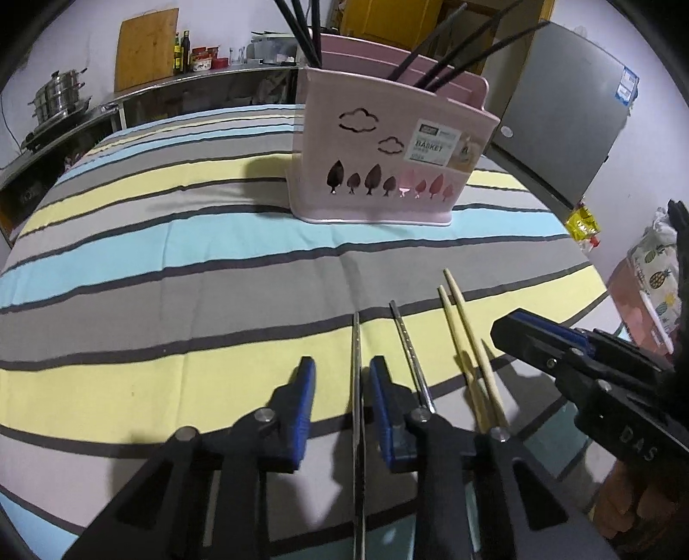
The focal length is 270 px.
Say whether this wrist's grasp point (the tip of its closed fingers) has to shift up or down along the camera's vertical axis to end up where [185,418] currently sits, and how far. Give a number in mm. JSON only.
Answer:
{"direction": "down", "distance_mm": 21}

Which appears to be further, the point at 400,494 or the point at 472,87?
the point at 472,87

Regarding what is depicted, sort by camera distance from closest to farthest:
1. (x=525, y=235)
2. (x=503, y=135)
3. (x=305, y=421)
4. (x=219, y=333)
(x=305, y=421)
(x=219, y=333)
(x=525, y=235)
(x=503, y=135)

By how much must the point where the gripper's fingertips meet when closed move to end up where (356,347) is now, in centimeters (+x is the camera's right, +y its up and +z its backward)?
(0.8, 0.8, -0.4)

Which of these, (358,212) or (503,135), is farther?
(503,135)

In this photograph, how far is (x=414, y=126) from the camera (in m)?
0.142

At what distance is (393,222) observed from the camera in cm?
20.4

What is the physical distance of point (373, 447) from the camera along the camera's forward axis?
0.350ft

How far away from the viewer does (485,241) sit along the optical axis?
0.216 m

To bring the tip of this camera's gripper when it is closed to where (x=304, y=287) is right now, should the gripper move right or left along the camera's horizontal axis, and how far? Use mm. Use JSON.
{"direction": "left", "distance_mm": 21}

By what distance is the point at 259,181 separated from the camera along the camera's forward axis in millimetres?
210

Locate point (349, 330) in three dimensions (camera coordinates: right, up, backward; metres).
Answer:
(0.004, -0.018, -0.141)

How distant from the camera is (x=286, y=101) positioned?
1.309 m

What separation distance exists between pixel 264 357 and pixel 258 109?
1.556ft

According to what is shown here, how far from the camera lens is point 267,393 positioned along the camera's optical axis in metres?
0.113

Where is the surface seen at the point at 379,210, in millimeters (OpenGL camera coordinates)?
(29, 66, -196)

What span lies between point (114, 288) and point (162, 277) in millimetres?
38

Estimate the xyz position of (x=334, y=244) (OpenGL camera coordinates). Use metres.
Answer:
(-0.005, 0.035, -0.177)

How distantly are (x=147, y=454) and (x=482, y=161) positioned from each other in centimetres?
53.1

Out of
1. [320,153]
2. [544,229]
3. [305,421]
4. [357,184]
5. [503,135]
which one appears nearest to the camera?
[305,421]

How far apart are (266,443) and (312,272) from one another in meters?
0.108

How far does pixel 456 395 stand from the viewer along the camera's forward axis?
12.9 centimetres

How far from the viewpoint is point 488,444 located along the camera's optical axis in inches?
2.48

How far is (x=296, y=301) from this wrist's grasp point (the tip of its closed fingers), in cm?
4.2

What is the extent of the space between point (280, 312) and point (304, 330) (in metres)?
0.017

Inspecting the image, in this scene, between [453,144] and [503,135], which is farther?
[503,135]

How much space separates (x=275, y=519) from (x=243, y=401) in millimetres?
57
